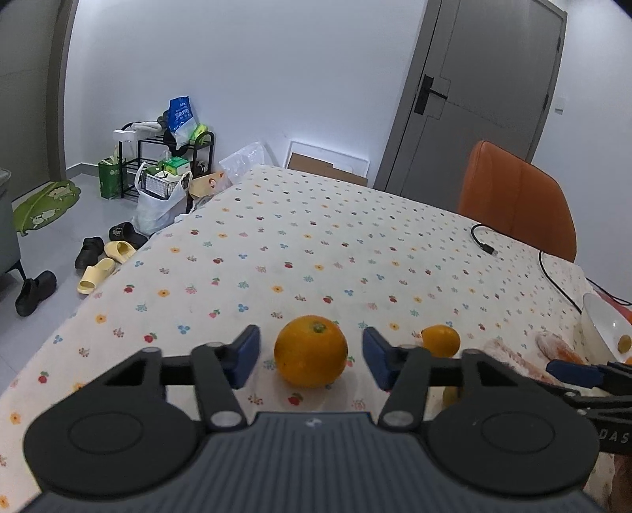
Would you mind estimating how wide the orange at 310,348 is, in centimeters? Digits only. 3.6
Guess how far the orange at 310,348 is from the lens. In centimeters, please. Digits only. 13.1
